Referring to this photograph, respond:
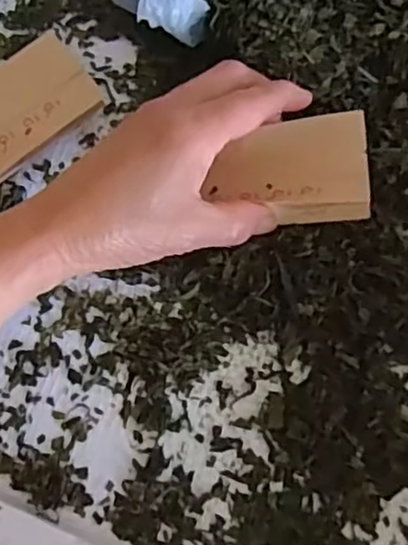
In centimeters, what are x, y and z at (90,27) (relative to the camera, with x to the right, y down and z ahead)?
(-6.9, -14.9, 38.2)

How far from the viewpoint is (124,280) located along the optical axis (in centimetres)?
35.2

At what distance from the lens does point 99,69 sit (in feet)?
1.240

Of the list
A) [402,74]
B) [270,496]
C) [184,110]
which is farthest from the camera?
[402,74]

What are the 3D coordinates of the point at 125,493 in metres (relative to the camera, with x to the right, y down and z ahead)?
(-0.040, 0.109, 0.329)

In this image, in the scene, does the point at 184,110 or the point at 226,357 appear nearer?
the point at 184,110

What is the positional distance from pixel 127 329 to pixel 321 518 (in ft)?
0.433

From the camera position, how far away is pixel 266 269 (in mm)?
347

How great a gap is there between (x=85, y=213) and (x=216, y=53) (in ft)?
0.476

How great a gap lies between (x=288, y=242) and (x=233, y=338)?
0.190 ft

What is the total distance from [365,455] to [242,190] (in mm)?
147

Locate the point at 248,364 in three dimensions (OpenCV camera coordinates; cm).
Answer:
(2.2, 4.7, 35.3)

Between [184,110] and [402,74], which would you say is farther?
[402,74]

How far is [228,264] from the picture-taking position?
34.6 centimetres

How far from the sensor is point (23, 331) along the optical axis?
0.338 metres

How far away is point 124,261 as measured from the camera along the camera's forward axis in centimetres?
29.6

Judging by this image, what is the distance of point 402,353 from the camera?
36.2 cm

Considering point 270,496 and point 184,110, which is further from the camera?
point 270,496

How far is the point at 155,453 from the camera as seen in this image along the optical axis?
0.333 m

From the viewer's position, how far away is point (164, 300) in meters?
0.354

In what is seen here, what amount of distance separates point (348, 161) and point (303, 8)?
104mm

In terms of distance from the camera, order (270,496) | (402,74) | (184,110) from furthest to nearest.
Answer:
(402,74)
(270,496)
(184,110)

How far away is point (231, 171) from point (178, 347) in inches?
3.83
